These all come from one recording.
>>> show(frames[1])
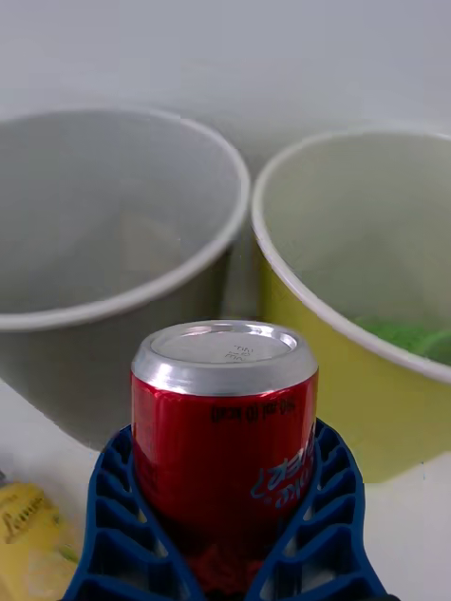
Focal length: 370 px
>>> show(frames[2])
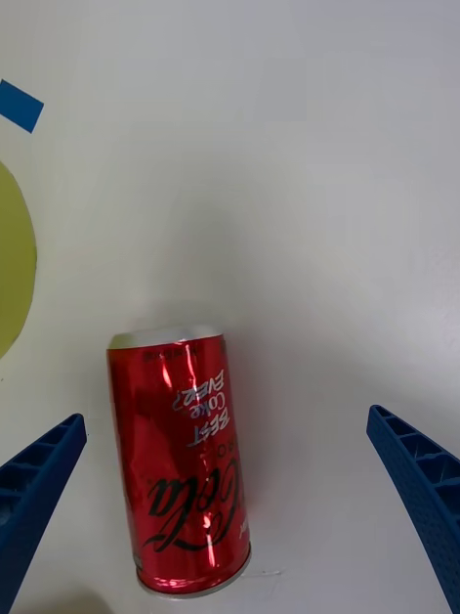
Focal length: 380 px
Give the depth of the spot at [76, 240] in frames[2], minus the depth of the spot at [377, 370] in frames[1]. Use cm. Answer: 6.1
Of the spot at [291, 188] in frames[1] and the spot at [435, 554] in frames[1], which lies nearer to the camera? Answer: spot at [291, 188] in frames[1]
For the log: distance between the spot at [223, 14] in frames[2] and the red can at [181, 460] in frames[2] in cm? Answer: 21.1
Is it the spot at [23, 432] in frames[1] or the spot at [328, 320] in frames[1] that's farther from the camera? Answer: spot at [23, 432] in frames[1]
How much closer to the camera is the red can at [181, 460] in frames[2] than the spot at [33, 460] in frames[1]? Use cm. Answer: 17.7
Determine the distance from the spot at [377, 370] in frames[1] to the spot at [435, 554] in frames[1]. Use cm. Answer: 23.9
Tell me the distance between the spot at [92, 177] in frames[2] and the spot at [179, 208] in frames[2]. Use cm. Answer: 5.8
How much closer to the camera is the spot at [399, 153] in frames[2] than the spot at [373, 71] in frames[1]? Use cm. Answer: 5.5
